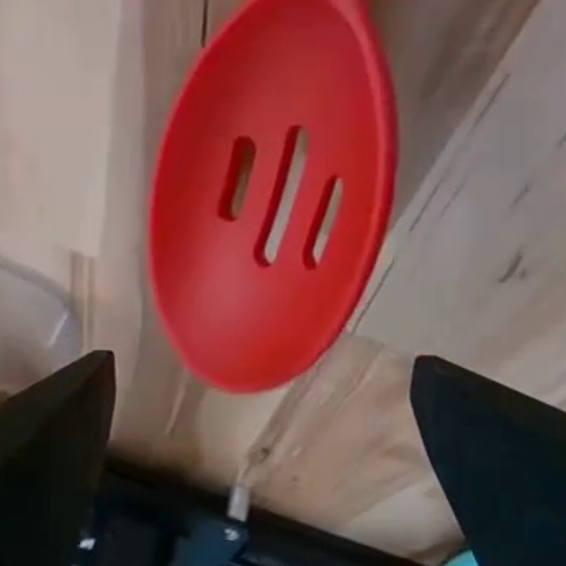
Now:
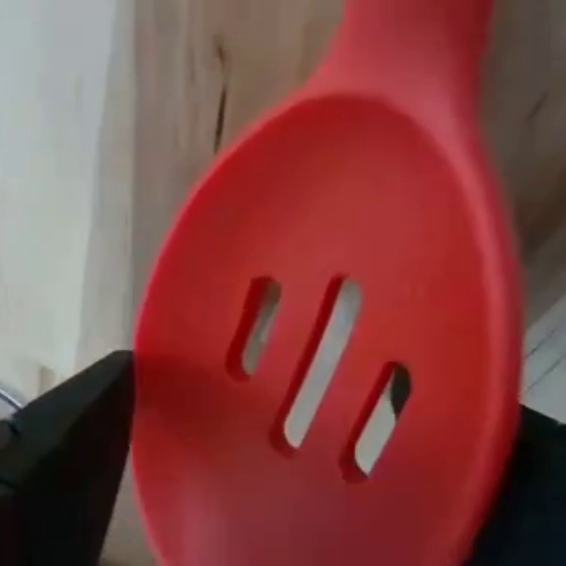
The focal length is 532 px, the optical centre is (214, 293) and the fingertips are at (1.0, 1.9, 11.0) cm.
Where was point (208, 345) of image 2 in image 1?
[206, 195]
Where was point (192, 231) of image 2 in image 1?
[192, 102]
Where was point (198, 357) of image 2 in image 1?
[199, 205]
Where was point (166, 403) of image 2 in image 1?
[177, 242]
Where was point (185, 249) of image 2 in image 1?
[188, 116]
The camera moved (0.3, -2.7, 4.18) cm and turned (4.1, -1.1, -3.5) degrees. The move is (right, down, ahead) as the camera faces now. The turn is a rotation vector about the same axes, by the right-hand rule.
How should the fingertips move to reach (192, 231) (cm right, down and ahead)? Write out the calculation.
In image 1: (192, 102)
Lens distortion: small
Corrected for the turn = (192, 102) rotated by (-4.1, 1.1, 3.5) degrees = (213, 143)
Parallax in y = 143 - 231 = -88 px
Pixels from centre = 143 - 293 = -150 px
Depth = (focal length × move down - pixels from centre × move ahead) / parallax = (532 × (-2.7) - (-150) × 4.18) / (-88) = (-1436.4 - (-627)) / (-88) = -809.4 / (-88) = 9.2 cm
Right of the camera = (x - centre x) × depth / focal length = (192 - 214) × 9.2 / 532 = -0.4 cm
Down from the camera = (y - centre y) × depth / focal length = (231 - 293) × 9.2 / 532 = -1.1 cm
Offset = (right, down, depth) - fingertips = (-0.4, -1.1, 9.2) - (1.0, 1.9, 11.0) = (-1.4, -3.0, -1.8) cm
Is that point where the fingertips would close? no
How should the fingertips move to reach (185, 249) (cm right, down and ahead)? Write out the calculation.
In image 1: (188, 116)
Lens distortion: small
Corrected for the turn = (188, 116) rotated by (-4.1, 1.1, 3.5) degrees = (208, 157)
Parallax in y = 157 - 249 = -92 px
Pixels from centre = 157 - 293 = -136 px
Depth = (focal length × move down - pixels from centre × move ahead) / parallax = (532 × (-2.7) - (-136) × 4.18) / (-92) = (-1436.4 - (-568.48)) / (-92) = -867.92 / (-92) = 9.4 cm
Right of the camera = (x - centre x) × depth / focal length = (185 - 214) × 9.4 / 532 = -0.5 cm
Down from the camera = (y - centre y) × depth / focal length = (249 - 293) × 9.4 / 532 = -0.8 cm
Offset = (right, down, depth) - fingertips = (-0.5, -0.8, 9.4) - (1.0, 1.9, 11.0) = (-1.5, -2.7, -1.6) cm
Is that point where the fingertips would close? no
